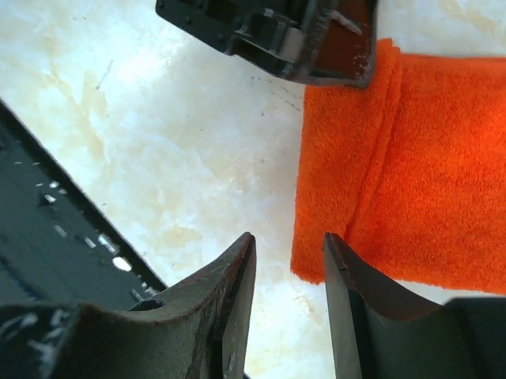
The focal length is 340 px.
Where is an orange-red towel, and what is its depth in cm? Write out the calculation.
Pixel: (466, 171)
Edge pixels: (459, 288), (473, 59)
Apparent span = √((473 − 459)² + (288 − 59)²) = 229 px
True span ≈ 13.1 cm
Depth = focal length × true span / apparent span = 340 × 13.1 / 229 = 19.4 cm
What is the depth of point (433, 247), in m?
0.197
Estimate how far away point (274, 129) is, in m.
0.205
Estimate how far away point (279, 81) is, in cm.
20.1
